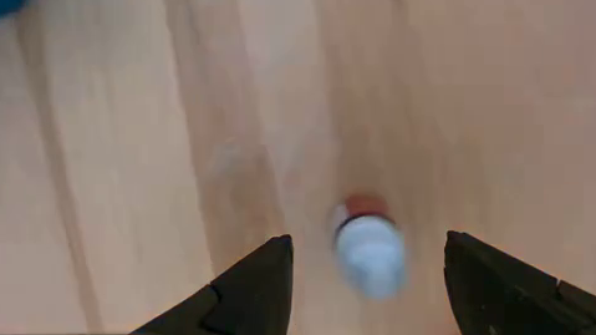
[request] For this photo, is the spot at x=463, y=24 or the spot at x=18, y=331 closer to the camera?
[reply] the spot at x=463, y=24
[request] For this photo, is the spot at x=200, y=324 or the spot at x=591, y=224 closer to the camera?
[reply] the spot at x=200, y=324
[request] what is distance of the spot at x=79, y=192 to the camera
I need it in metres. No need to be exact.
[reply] roughly 0.14 m
